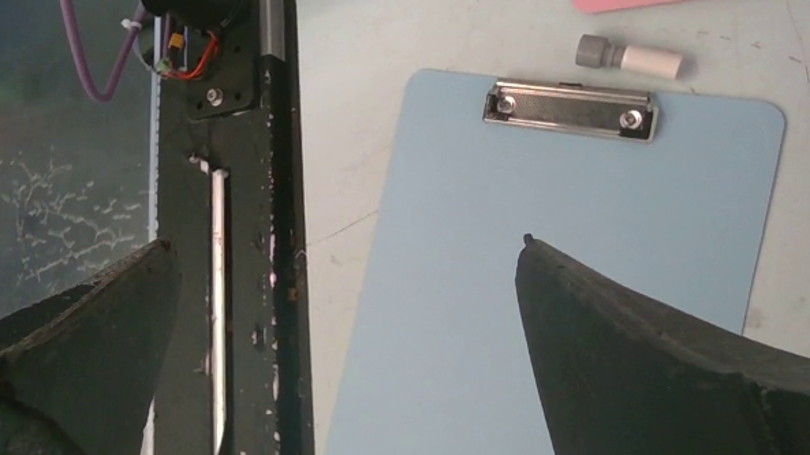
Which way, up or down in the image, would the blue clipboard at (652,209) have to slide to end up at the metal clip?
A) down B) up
B

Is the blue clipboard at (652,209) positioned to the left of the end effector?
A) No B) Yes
A

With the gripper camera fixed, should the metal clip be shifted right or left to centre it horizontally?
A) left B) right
A

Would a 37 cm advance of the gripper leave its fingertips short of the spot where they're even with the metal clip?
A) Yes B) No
B

